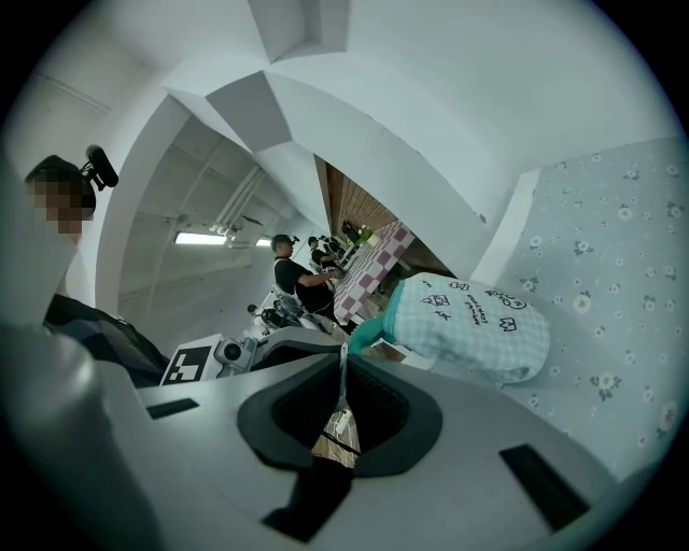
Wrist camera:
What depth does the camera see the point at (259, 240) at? The depth is 4.40 m.
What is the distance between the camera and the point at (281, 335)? 0.17 m from the camera.
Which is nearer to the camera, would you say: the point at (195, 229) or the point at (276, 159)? Should be the point at (276, 159).
